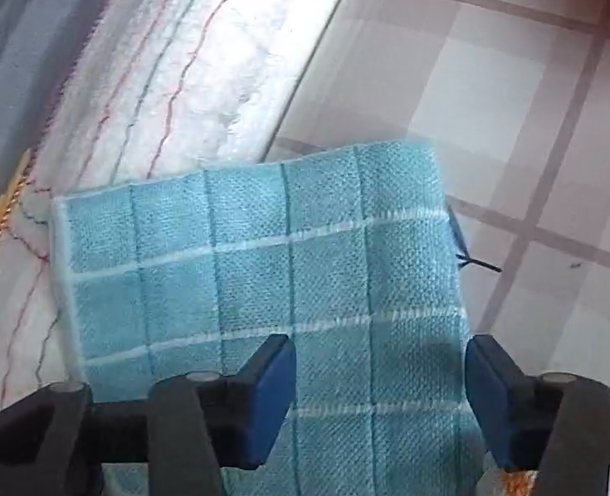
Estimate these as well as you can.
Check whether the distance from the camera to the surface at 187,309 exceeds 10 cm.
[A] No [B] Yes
B
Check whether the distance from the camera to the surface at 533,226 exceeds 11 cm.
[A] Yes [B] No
A
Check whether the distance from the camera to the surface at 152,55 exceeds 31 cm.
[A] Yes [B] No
B
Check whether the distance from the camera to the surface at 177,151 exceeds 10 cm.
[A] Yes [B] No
A
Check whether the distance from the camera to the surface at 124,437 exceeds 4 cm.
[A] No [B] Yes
B
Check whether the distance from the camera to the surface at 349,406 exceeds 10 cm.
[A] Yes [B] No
A
